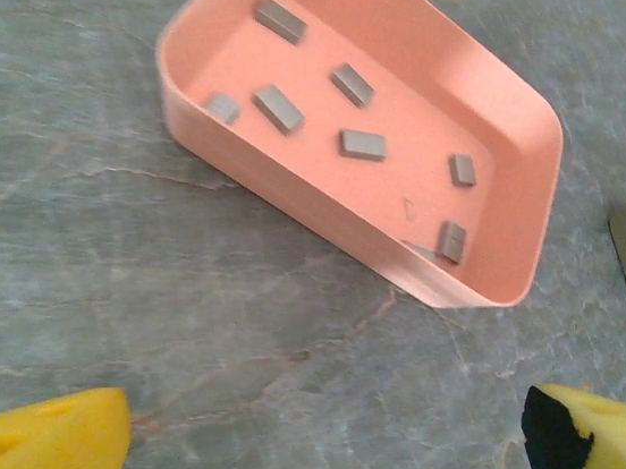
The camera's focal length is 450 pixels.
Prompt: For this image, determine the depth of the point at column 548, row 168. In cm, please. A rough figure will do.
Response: 23 cm

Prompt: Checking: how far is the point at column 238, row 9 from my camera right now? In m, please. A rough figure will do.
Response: 0.22 m

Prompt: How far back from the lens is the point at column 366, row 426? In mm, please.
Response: 190 mm

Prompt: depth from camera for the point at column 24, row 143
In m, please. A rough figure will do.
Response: 0.17 m

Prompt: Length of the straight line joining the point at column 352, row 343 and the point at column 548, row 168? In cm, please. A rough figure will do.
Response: 14 cm

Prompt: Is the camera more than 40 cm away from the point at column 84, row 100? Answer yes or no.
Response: no

